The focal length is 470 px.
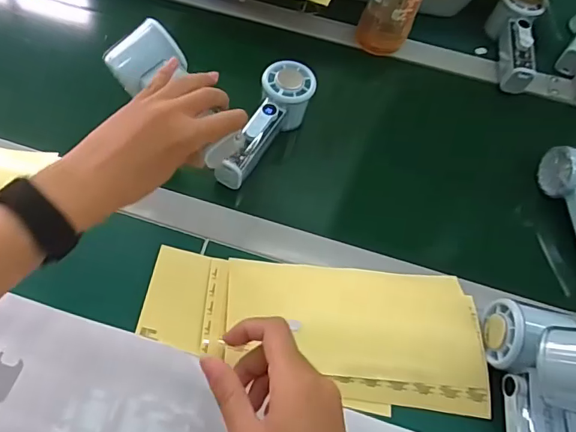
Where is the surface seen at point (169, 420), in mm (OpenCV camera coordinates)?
(-91, 152, 352)

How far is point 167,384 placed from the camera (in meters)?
0.36

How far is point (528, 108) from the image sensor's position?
71.2 cm

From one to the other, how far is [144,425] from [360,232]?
2.135 feet

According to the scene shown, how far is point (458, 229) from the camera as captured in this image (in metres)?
0.79

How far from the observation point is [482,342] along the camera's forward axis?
0.45 metres

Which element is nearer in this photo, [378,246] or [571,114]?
[571,114]

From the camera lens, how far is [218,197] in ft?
1.66

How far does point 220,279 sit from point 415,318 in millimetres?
175

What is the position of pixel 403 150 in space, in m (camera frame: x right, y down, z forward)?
(0.203, -0.121, 0.894)

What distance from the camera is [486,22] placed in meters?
0.68

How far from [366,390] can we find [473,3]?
1.824ft

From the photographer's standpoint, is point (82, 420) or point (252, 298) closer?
point (82, 420)

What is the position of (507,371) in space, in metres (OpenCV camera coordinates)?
(0.175, 0.126, 0.424)

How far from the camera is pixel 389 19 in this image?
23.25 inches

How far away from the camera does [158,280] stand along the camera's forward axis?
0.42 meters

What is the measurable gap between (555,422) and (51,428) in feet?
1.24

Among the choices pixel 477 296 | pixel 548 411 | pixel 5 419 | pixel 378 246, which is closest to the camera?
pixel 5 419

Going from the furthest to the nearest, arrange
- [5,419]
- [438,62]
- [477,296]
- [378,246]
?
[378,246], [438,62], [477,296], [5,419]

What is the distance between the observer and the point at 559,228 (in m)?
0.55

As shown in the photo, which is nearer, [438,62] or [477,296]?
[477,296]

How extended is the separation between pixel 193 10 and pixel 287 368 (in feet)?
2.08

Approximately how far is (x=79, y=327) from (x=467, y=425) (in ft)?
1.08
